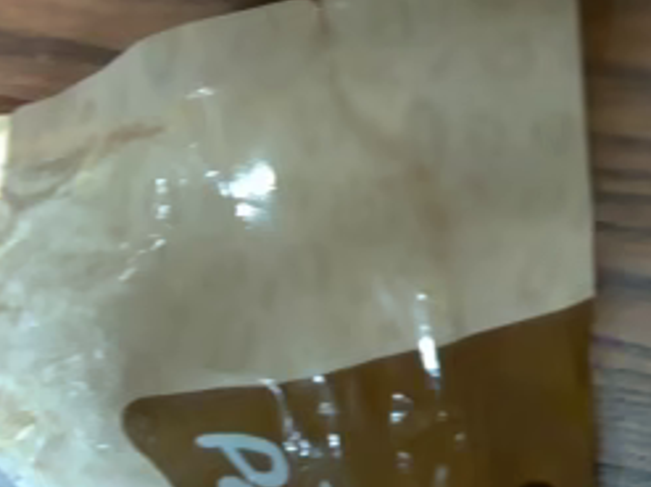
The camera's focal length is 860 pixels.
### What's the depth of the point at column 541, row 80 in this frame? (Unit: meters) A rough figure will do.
0.10 meters or so.

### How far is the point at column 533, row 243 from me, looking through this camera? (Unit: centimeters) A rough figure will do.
Roughly 10 centimeters.

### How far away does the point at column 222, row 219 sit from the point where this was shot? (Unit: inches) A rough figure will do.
Estimated at 4 inches.

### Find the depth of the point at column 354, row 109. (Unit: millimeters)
Around 100 millimeters.

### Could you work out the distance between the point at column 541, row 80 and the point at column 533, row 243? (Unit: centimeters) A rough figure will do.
Roughly 2 centimeters.

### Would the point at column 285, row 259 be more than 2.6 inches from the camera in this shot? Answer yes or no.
Yes

